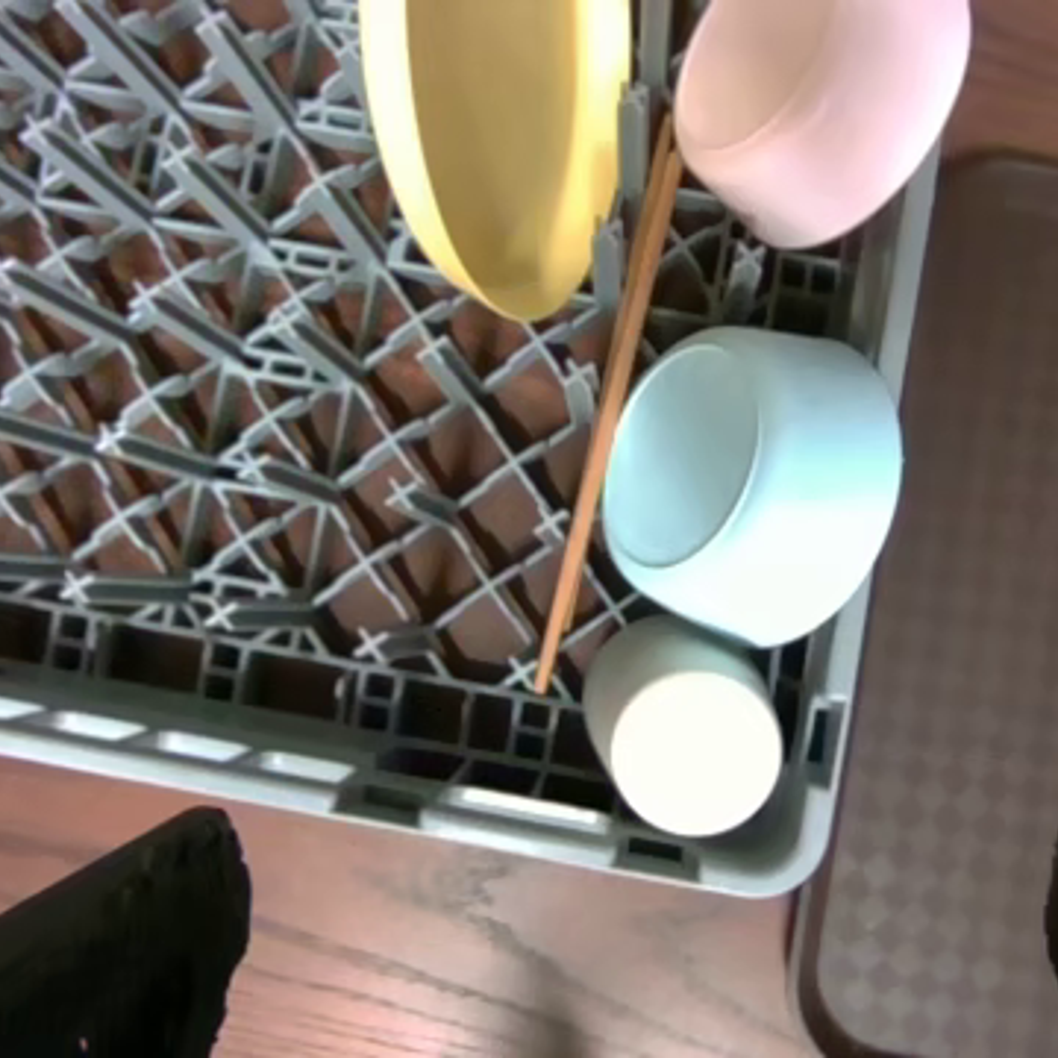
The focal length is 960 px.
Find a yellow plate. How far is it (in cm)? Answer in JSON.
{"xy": [498, 133], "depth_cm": 35.4}
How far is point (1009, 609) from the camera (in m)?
0.423
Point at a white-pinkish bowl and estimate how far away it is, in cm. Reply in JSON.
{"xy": [821, 107], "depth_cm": 32.5}
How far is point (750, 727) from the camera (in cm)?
31.7
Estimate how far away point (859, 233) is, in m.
0.410
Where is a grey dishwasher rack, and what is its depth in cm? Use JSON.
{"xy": [39, 442], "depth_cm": 40.8}
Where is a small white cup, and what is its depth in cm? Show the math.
Location: (689, 745)
Endpoints: (602, 766), (763, 685)
Size in the image = sqrt((763 - 602)**2 + (766 - 685)**2) = 180 px
Real size ~ 6.0 cm
Depth = focal length * real size / size in the image = 960 * 6.0 / 180 = 32.0 cm
